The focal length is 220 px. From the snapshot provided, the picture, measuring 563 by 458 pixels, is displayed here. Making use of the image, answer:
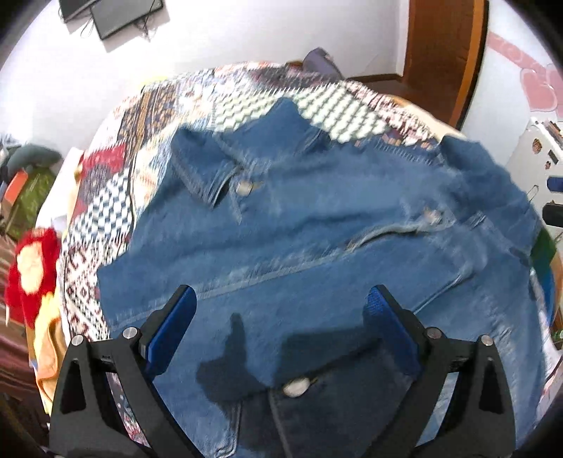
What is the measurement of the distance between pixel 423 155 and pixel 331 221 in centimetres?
18.6

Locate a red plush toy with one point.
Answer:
[31,267]

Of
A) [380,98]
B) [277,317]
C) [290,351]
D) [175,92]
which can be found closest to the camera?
[290,351]

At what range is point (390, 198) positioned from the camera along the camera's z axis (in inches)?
8.87

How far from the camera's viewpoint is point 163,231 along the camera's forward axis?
23.4 cm

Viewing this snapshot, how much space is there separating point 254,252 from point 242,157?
0.396ft

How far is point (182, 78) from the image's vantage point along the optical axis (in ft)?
1.704

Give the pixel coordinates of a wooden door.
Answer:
(443, 53)

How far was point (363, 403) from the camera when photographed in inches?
3.88

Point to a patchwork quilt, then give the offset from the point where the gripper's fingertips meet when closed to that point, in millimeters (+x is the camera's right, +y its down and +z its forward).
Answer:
(140, 140), offset (-341, -243, 279)

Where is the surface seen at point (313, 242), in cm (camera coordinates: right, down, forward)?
(3.0, 1.4, 20.5)

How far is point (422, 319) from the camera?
0.132m

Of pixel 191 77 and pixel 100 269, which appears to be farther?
pixel 191 77

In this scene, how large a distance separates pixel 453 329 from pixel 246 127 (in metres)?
0.317

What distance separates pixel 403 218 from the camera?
0.670 feet

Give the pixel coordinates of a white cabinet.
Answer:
(538,158)

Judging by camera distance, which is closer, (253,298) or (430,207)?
(253,298)

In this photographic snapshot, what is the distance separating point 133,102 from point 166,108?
181 millimetres

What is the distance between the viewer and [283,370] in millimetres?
133

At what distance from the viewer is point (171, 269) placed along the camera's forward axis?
208 millimetres

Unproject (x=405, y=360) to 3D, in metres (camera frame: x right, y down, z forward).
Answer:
(0.047, 0.051, 0.061)

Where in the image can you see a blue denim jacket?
[316,229]
